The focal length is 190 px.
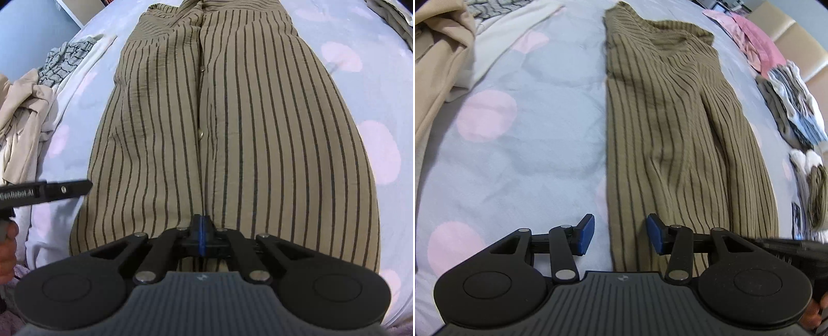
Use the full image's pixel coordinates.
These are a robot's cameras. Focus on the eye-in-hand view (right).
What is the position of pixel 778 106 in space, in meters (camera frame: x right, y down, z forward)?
(0.543, -0.231, 0.478)

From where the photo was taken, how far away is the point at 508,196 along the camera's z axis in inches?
5.82

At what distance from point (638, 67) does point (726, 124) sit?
162mm

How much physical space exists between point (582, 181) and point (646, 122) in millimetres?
101

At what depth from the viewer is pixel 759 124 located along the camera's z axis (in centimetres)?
40.5

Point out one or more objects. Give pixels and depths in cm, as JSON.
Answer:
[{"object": "bed", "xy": [523, 124], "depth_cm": 17.6}, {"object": "striped shirt", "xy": [673, 145], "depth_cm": 21.0}]

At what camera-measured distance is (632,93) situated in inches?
9.04

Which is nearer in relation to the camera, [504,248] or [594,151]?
[504,248]

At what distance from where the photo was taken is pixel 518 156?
0.536 feet

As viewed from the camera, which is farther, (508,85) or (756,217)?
(756,217)

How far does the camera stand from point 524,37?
219 millimetres

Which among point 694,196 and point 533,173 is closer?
point 533,173

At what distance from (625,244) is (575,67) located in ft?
0.75

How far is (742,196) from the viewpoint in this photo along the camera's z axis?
23.1 cm

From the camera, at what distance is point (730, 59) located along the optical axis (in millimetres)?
553

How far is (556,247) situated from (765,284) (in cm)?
8.6

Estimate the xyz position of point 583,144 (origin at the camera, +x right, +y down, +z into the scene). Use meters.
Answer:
(-0.040, -0.029, 0.193)

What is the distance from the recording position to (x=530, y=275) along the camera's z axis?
55mm
